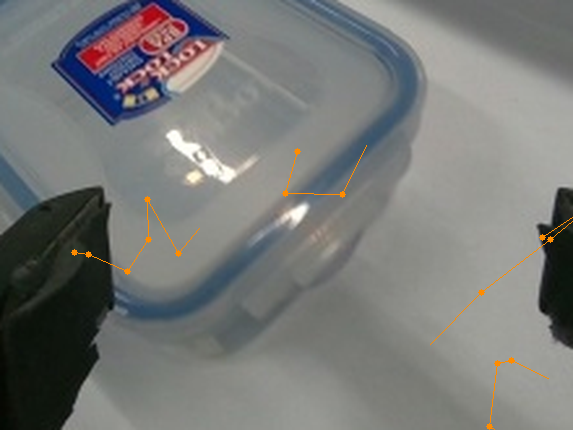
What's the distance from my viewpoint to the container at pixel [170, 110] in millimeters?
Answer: 129
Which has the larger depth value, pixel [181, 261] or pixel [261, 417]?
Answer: pixel [261, 417]
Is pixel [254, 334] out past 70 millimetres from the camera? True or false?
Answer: True
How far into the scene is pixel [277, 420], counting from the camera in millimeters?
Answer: 148
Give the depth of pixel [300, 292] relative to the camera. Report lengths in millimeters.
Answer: 162
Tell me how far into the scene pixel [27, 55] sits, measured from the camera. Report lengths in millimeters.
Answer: 144
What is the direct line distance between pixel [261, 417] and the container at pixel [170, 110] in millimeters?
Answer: 82
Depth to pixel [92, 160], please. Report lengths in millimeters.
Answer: 125
